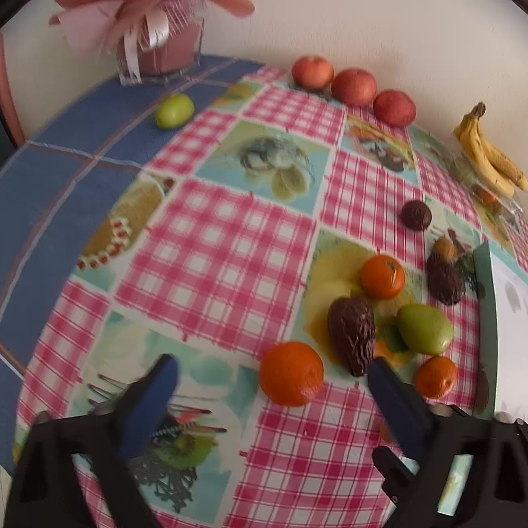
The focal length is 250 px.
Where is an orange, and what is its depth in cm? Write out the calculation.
Pixel: (291, 371)
Edge pixels: (258, 374), (323, 374)
Apparent span = 323 - 258 = 65 px
Real span ~ 3.6 cm
Distance from the camera = focal length * real span / apparent span = 250 * 3.6 / 65 = 13.8 cm
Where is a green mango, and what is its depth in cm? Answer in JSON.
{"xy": [425, 329], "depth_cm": 15.3}
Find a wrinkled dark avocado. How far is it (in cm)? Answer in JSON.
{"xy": [350, 321], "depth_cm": 14.7}
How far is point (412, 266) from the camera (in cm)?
21.2
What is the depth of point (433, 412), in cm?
6.3
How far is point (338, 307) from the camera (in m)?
0.154
